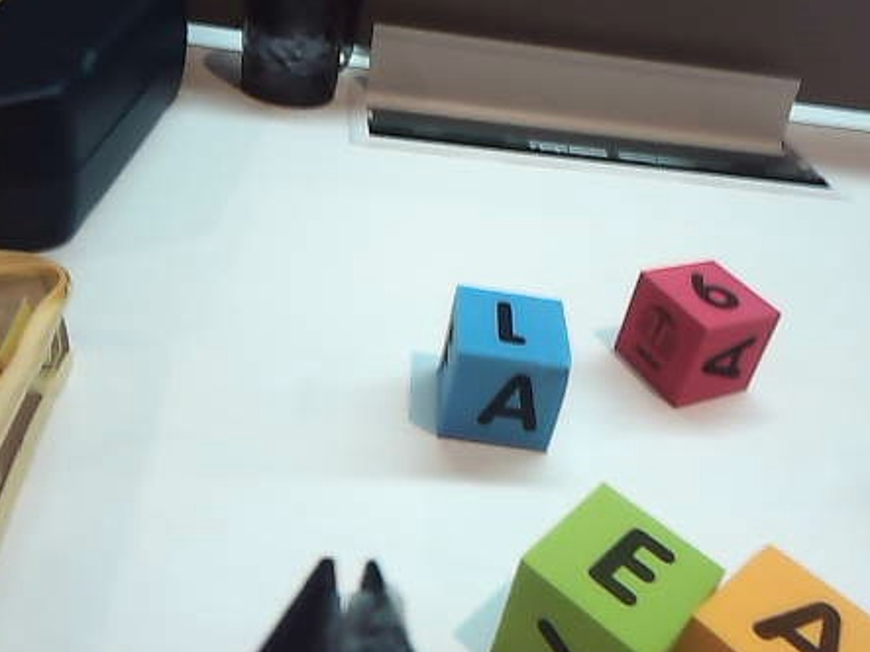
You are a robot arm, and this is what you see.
Question: If a person has spotted the blue block near 505,354, is looking leftward in the picture the right advice for finding the yellow-orange block near 776,639?
Answer: No.

Question: If someone behind the camera can't find the yellow-orange block near 776,639, should I say check to the left or right of the blue block near 505,354?
Answer: Right.

